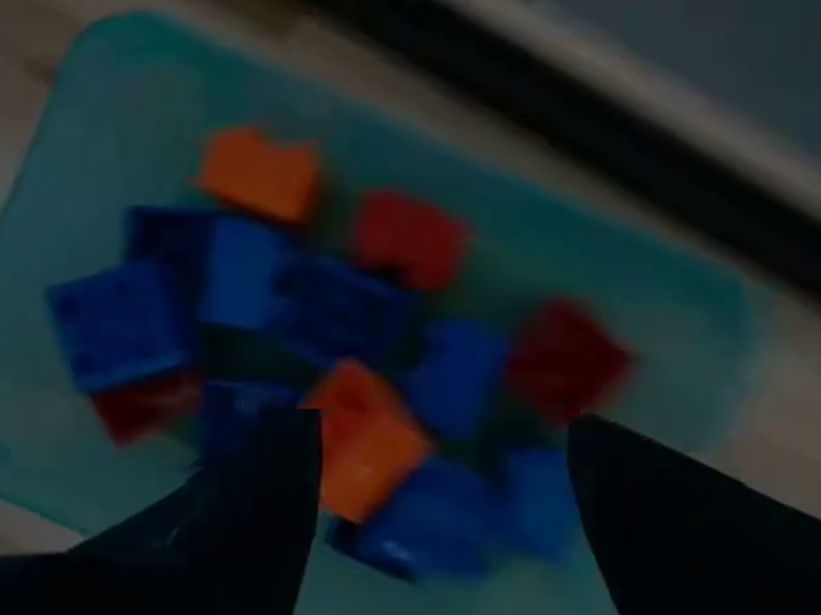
**Question:** If the robot picked up the small orange block @ (258,174), which horizontal direction would it need to carry it to reach the red bar block @ (409,238)?
**Answer:** right

**Question:** Would the small orange block @ (258,174) be narrow enough to fit between fingers spread 0.01 m apart? (yes/no)
**Answer:** no

**Question:** Is the red bar block @ (409,238) too wide to go between the gripper's fingers at their full opening of 0.009 m? (yes/no)
**Answer:** yes

